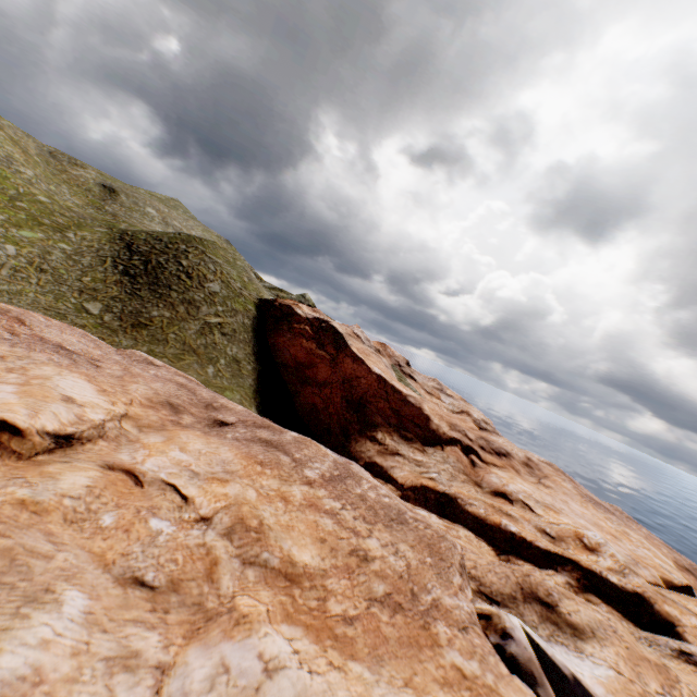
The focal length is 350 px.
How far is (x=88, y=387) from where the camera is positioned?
1719cm

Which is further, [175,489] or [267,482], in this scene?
[267,482]

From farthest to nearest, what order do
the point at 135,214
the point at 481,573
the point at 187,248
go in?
the point at 135,214
the point at 187,248
the point at 481,573

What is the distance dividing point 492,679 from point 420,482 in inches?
658

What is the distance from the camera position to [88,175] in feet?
199

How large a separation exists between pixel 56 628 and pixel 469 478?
3071 centimetres

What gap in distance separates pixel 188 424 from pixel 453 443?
997 inches

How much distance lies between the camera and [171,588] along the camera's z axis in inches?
421

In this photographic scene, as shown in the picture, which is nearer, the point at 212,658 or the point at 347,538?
the point at 212,658

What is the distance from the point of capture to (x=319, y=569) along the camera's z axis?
13.1m

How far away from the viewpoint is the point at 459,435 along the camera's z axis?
118ft

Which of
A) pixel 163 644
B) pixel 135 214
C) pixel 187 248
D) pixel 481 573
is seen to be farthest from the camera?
pixel 135 214

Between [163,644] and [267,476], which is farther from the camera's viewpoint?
[267,476]

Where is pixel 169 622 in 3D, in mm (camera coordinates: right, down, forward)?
(-4996, 7638, 9719)

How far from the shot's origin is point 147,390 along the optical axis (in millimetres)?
19547

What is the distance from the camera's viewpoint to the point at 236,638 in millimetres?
9898

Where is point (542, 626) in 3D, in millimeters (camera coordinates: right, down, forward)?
(8219, 11764, 14734)

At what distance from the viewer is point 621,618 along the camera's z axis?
68.0 ft

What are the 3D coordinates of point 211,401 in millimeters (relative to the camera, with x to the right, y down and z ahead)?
(-8548, 3304, 21797)

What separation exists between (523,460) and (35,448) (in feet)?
137

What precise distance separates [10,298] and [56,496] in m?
18.6

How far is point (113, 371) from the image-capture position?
1978 centimetres

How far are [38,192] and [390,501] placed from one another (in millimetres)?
48004
